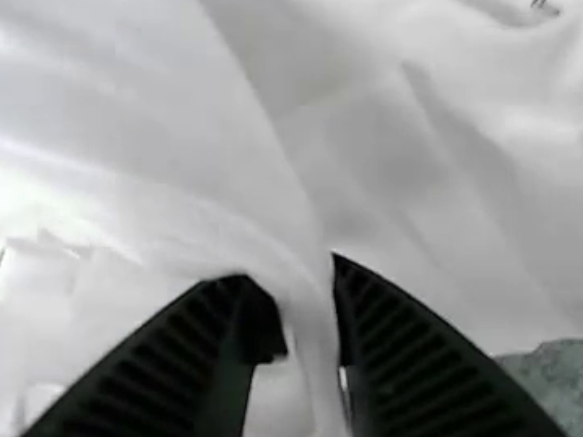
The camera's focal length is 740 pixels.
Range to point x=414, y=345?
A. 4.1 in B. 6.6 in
A
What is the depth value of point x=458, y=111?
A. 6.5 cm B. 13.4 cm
B
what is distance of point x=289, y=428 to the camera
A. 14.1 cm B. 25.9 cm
A
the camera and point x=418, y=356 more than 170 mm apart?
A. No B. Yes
A
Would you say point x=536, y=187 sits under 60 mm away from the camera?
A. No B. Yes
A
